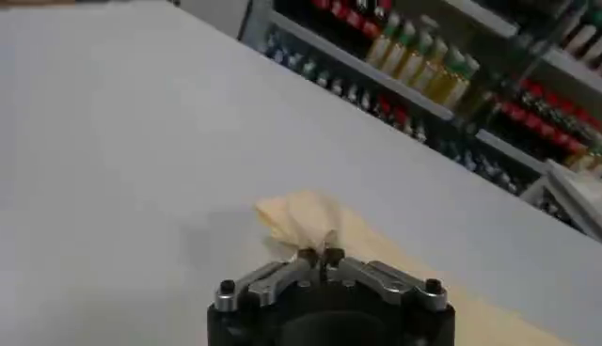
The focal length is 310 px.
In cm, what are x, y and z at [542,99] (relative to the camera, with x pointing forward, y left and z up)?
(124.3, -97.0, 31.6)

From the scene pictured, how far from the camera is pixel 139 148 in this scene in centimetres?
27.2

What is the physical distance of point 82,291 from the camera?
172 mm

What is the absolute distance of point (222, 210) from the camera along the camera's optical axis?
10.30 inches

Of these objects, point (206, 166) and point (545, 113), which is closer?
point (206, 166)

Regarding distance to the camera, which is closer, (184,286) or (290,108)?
(184,286)

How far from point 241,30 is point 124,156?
1.10 m

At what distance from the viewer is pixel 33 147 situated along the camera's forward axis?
0.23m

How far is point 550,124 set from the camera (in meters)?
1.26

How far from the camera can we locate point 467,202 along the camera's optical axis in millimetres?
504

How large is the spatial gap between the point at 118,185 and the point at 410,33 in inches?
49.61

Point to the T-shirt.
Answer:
[301,218]

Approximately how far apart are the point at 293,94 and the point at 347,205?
245 mm

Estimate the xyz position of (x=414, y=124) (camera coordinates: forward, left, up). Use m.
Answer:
(1.464, -0.530, 0.249)

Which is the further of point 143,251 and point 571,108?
point 571,108

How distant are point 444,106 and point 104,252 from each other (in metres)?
1.36

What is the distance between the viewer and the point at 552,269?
0.46 m

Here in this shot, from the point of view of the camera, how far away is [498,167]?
1.45 m
